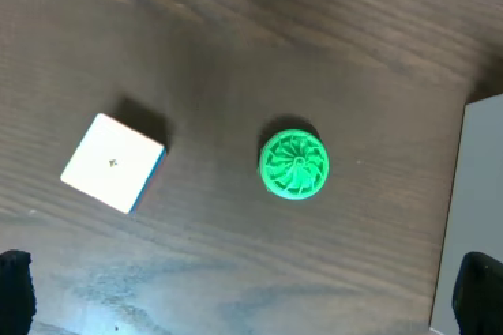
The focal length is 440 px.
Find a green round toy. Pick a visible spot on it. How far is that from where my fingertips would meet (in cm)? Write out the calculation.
Where the fingertips would meet: pixel (232, 275), depth ≈ 9.5 cm
Green round toy: pixel (293, 158), depth ≈ 32.7 cm
Ahead = object depth - fingertip depth = 32.7 - 9.5 = 23.2 cm
Right of the fingertips ≈ 4.3 cm
Down from the fingertips ≈ -0.4 cm
Straight-line distance = √(ahead² + right² + down²) = √(23.2² + 4.3² + (-0.4)²) = 23.6 cm
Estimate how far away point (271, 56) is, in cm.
36.7
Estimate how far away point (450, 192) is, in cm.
36.6
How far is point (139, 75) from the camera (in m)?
0.351
